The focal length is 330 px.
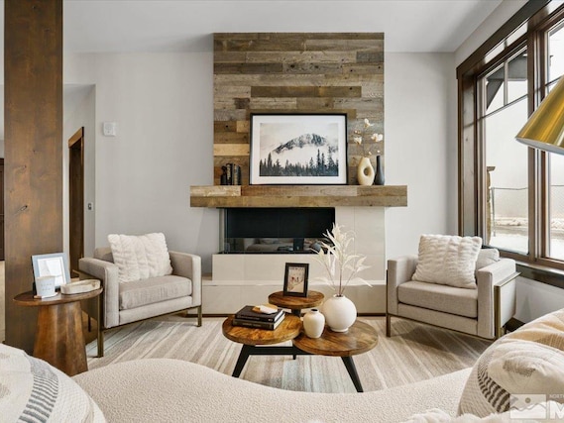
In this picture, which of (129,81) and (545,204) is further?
(129,81)

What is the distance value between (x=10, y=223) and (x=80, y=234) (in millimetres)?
2821

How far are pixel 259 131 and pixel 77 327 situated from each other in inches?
96.9

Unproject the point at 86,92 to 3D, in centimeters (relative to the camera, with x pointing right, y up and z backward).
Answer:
(-245, 150, -430)

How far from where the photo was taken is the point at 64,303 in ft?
6.83

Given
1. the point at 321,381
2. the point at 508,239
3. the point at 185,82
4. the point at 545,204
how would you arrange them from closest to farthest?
the point at 321,381, the point at 545,204, the point at 508,239, the point at 185,82

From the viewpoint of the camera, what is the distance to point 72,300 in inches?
80.9

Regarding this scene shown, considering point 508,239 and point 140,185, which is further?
point 140,185

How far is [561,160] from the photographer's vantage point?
2.50 meters

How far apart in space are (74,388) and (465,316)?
252cm

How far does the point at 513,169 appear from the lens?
9.96 feet

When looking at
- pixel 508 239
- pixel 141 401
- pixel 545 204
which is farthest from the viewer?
pixel 508 239

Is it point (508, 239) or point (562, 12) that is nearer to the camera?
point (562, 12)

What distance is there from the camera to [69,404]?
58 cm

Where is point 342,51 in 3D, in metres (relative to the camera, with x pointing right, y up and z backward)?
(0.67, 1.76, -3.62)

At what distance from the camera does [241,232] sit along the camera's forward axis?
3798mm

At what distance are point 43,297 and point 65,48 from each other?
10.4ft

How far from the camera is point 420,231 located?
390 cm

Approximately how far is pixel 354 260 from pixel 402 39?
2479 mm

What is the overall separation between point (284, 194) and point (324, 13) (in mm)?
1819

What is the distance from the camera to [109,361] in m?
2.46

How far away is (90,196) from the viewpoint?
4271 millimetres

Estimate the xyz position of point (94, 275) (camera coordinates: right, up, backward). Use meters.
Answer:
(-1.50, -0.52, -2.73)
